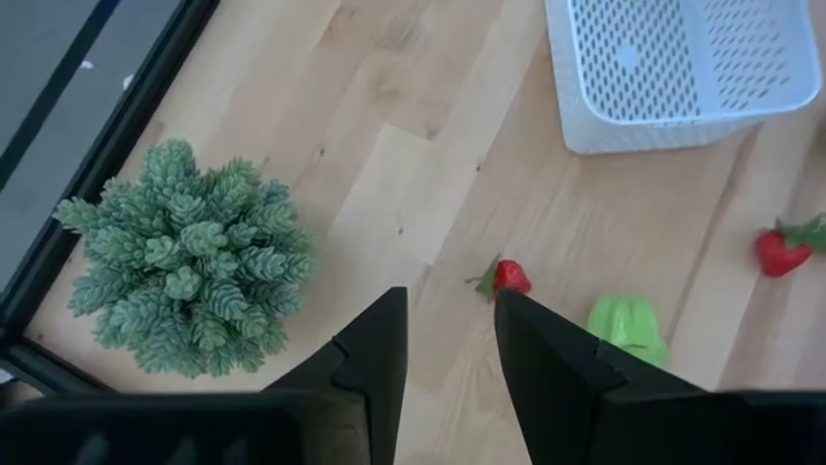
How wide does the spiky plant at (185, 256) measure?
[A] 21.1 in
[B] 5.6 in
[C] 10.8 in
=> [B]
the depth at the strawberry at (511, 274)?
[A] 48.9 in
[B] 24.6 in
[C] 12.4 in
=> [C]
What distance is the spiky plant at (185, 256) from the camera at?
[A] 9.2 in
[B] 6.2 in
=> [A]
